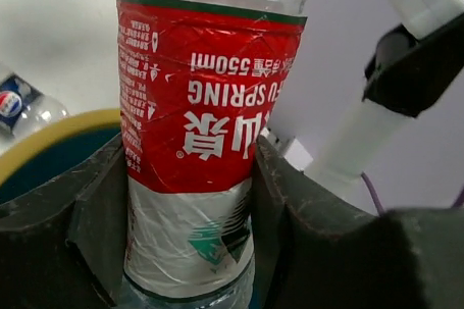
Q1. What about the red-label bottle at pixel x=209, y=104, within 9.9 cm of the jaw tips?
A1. Yes

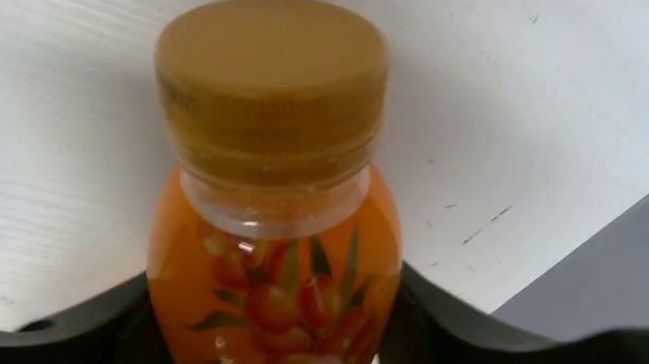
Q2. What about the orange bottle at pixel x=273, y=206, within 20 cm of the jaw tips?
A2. Yes

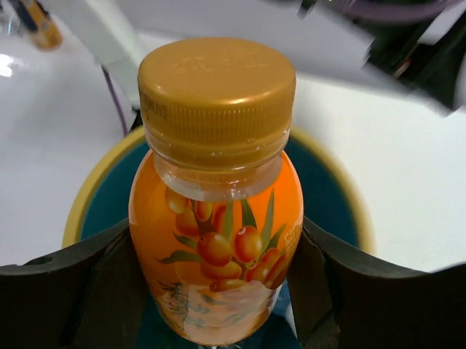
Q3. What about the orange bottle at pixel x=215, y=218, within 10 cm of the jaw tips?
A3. Yes

